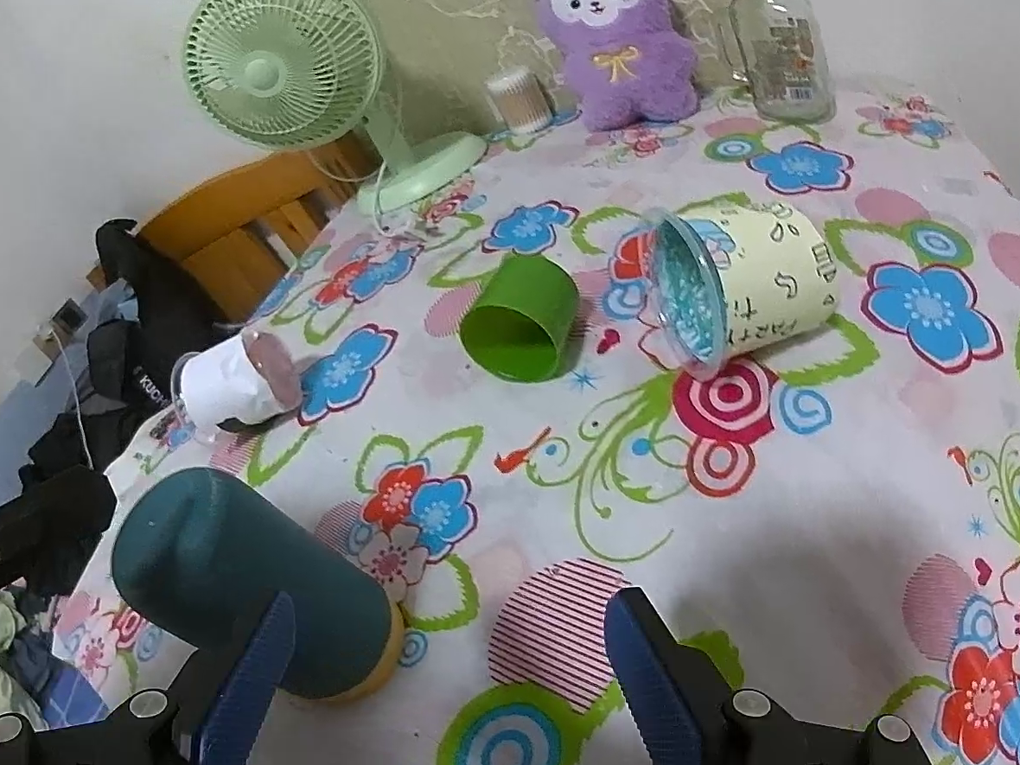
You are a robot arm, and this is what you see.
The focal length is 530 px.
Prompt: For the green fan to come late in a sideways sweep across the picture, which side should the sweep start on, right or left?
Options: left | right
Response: right

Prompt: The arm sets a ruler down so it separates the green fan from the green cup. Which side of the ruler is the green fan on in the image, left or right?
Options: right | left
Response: left

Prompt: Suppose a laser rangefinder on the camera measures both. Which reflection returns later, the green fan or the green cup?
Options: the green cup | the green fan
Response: the green fan

